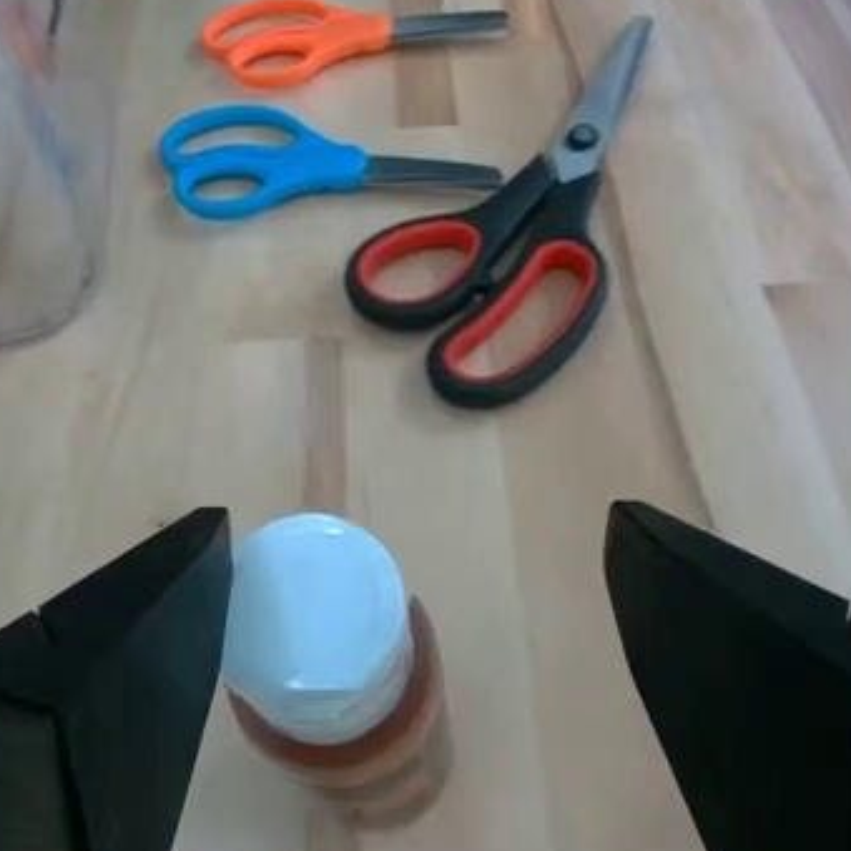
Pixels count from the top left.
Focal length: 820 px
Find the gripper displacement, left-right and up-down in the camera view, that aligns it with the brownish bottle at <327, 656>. 15 millimeters left / 11 millimeters down.
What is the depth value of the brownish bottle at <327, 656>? 107 millimeters.
